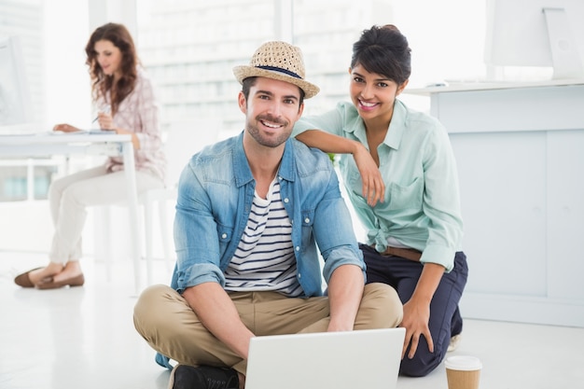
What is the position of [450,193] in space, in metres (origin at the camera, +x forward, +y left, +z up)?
(2.18, -0.45, 0.00)

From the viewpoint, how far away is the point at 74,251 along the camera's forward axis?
3848 millimetres

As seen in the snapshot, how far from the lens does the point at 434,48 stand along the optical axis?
379cm

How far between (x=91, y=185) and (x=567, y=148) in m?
2.17

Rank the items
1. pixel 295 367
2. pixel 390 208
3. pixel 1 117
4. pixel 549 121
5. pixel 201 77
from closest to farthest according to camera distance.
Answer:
pixel 295 367 → pixel 390 208 → pixel 549 121 → pixel 1 117 → pixel 201 77

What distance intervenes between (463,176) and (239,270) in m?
1.26

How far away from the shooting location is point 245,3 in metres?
4.53

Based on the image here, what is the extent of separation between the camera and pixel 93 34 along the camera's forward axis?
3.78m

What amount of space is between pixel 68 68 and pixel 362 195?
3.35 meters

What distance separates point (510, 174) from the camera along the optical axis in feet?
9.41

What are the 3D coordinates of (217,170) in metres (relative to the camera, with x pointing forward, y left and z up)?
(1.94, 0.19, 0.06)

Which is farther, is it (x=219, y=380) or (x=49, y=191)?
(x=49, y=191)

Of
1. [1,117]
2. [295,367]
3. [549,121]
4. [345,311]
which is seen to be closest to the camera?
[295,367]

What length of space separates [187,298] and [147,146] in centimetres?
193

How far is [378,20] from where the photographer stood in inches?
158

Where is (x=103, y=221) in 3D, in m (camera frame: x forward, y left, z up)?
(4.07, 1.01, -0.15)

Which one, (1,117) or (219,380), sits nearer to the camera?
(219,380)

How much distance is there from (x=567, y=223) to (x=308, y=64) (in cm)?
196

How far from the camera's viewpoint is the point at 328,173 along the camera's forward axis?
203 cm

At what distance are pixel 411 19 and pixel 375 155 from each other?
174 centimetres

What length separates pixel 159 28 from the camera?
4852mm

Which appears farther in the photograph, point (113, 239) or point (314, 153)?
point (113, 239)

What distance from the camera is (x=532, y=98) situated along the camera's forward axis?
282cm
